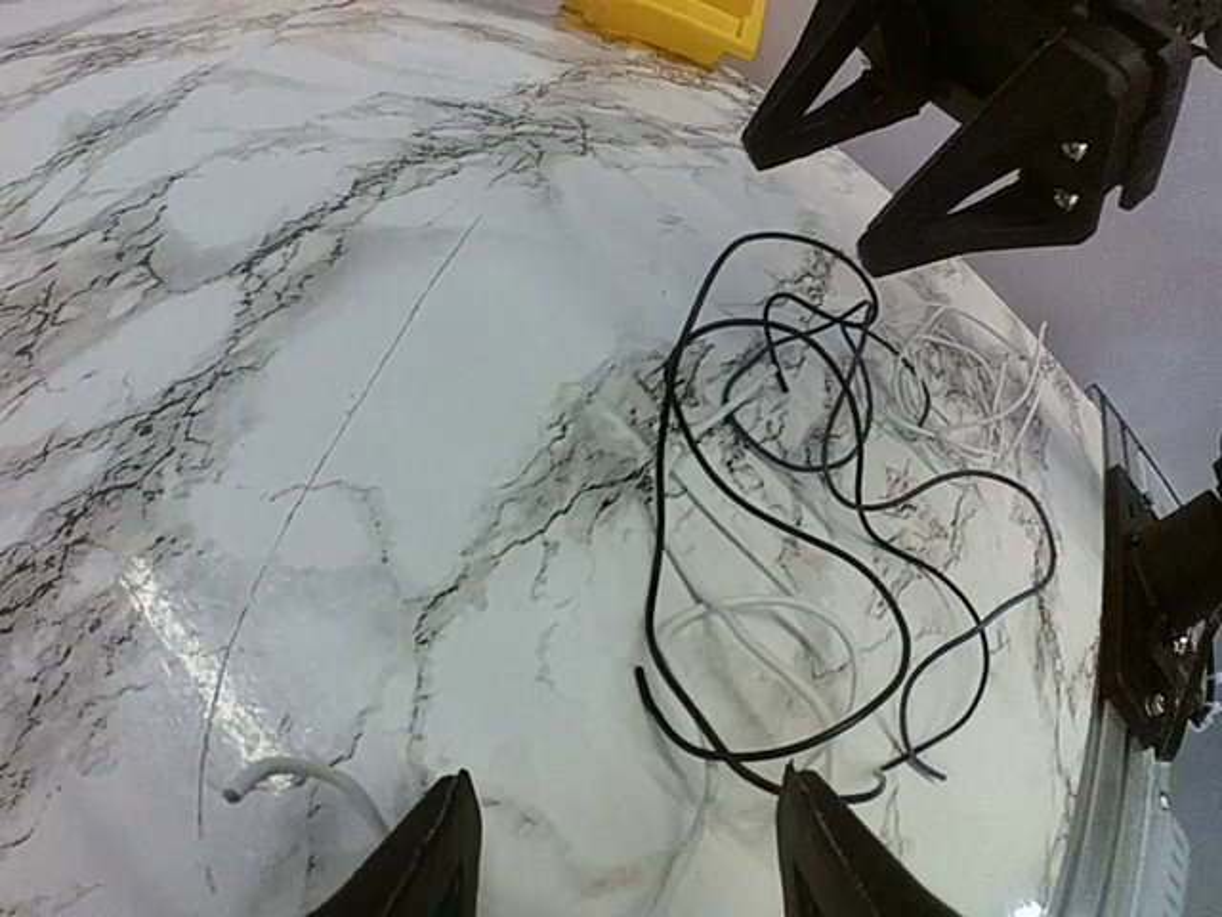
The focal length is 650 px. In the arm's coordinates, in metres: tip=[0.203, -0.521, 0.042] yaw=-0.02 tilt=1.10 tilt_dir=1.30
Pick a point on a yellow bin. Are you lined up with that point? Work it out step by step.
Yellow bin: at (697, 29)
Where the gripper would land if lowered straight down: (568, 818)
Error right in the picture ≈ 0.053 m
Error up in the picture ≈ 0.421 m
Picture right, in the arm's axes = (cos(yaw), sin(yaw)) = (cos(-0.02), sin(-0.02)) = (1.000, -0.020)
Picture up, in the arm's axes = (-sin(yaw), cos(yaw)) = (0.020, 1.000)
Move = error right × picture right + error up × picture up = 0.053 × (1.000, -0.020) + 0.421 × (0.020, 1.000) = (0.061, 0.420) m
New position = tip + move = (0.203, -0.521) + (0.061, 0.420) = (0.264, -0.101) m
Distance to move = √(0.061² + 0.420²) = 0.424 m
Lined up (within 0.02 m)? 0.424 ≥ 0.02, so no
